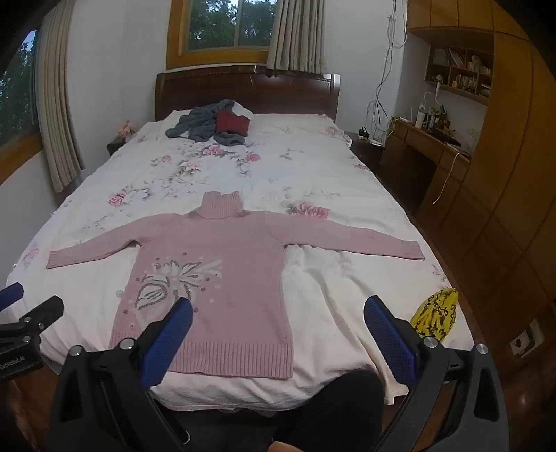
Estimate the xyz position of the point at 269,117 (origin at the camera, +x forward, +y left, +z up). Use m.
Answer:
(1.620, 0.081, 1.020)

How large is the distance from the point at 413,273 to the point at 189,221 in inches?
30.19

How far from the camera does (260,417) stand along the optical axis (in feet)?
1.966

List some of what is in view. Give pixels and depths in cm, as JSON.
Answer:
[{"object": "yellow patterned cloth", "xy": [435, 313], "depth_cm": 40.6}]

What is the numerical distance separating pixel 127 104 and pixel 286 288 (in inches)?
97.37

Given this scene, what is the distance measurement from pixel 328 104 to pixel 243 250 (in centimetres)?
186.3

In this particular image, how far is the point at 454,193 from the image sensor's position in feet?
4.052

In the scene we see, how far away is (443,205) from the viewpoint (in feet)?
4.506

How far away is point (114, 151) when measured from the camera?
5.157ft

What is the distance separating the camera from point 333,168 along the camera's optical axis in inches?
42.59

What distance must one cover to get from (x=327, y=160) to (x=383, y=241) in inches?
26.80

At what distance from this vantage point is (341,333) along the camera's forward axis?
0.430 m

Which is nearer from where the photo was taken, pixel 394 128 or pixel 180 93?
pixel 180 93

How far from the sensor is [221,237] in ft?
2.141

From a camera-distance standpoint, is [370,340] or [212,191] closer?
[370,340]

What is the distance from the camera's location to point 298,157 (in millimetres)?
1152

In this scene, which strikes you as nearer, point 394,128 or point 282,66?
point 282,66

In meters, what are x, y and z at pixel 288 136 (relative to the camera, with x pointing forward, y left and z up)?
(1.428, -0.070, 0.730)
